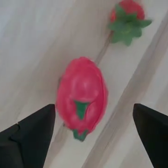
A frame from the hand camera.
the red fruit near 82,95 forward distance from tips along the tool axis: 0.009 meters
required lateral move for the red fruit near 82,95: left
